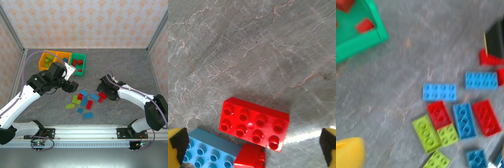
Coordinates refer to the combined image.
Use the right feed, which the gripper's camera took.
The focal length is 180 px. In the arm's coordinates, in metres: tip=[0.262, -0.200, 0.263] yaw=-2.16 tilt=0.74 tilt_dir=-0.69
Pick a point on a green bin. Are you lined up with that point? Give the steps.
Green bin: at (377, 32)
Spot straight below the gripper: (423, 136)
Offset right in the image ≈ -0.091 m
Offset up in the image ≈ 0.193 m
Image right, in the arm's axes = (cos(yaw), sin(yaw)) = (cos(-2.16), sin(-2.16)) = (-0.556, -0.831)
Image up, in the arm's axes = (-sin(yaw), cos(yaw)) = (0.831, -0.556)
Move = offset right * image right + offset up * image up = -0.091 * (-0.556, -0.831) + 0.193 * (0.831, -0.556) = (0.211, -0.032) m
New position = tip + move = (0.262, -0.200) + (0.211, -0.032) = (0.473, -0.232) m
Distance to move = sqrt(0.211^2 + (-0.032)^2) = 0.213 m
Lined up (within 0.02 m)? 0.213 >= 0.02, so no
